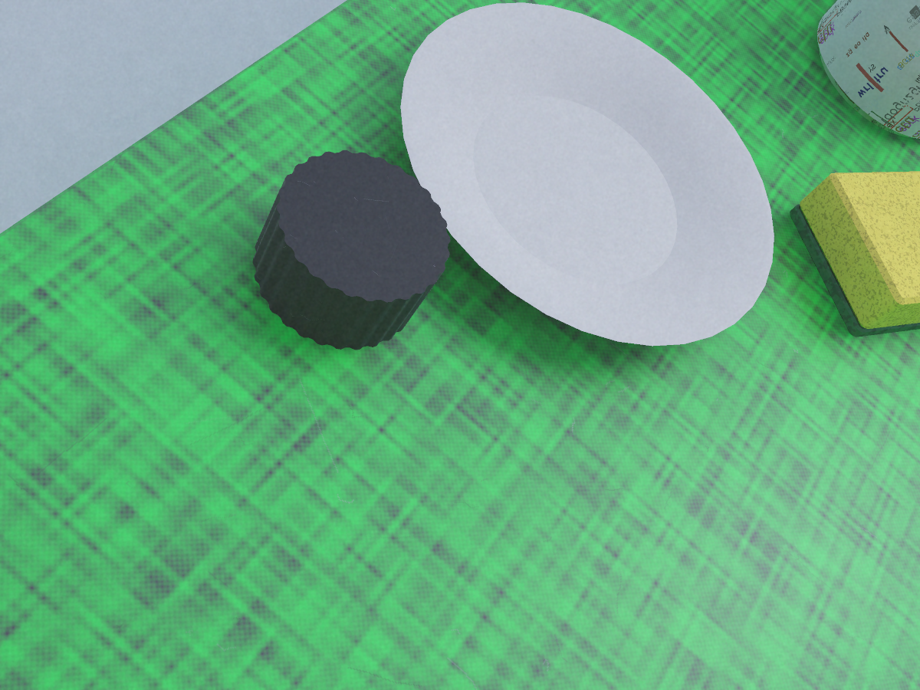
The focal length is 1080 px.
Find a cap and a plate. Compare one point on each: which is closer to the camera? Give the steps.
Cap: pixel (349, 249), depth: about 33.8 cm
Plate: pixel (587, 174), depth: about 43.9 cm
Compare the depths: 33.8 < 43.9
Answer: cap
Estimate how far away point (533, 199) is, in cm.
41.9
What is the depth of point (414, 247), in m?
0.349
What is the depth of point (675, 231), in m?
0.443
